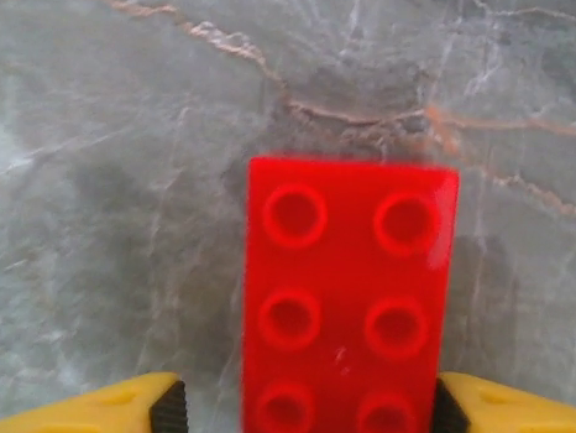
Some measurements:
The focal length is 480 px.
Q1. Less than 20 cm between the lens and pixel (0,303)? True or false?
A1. True

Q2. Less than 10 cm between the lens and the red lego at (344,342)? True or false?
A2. True

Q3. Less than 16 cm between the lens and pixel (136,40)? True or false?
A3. True

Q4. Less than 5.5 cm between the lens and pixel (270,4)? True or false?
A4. False

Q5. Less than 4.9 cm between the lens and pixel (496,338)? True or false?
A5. False

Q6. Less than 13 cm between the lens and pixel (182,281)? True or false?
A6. True

